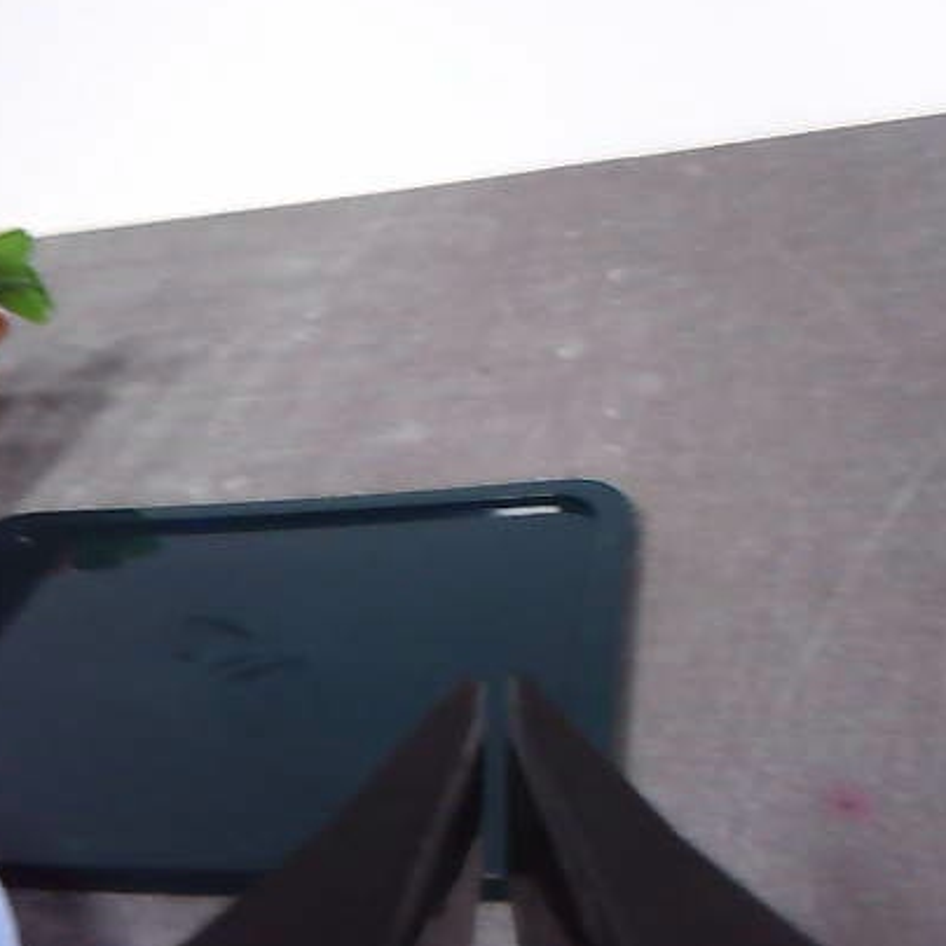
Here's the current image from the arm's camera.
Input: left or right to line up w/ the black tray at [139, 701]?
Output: left
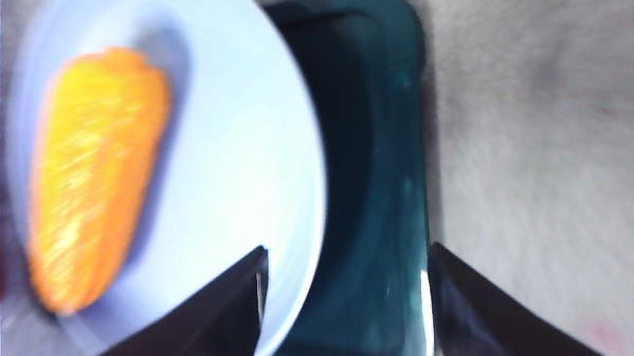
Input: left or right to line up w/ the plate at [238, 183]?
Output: left
